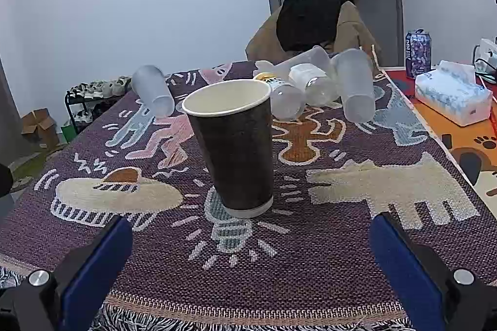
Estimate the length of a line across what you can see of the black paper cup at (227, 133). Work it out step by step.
Physical span ≈ 14.8 cm
Edges: (226, 81), (230, 214)
Span in the image = √((230 − 226)² + (214 − 81)²) = 133 px
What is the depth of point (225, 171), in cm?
29.4
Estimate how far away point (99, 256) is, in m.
0.084
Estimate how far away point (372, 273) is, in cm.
23.1
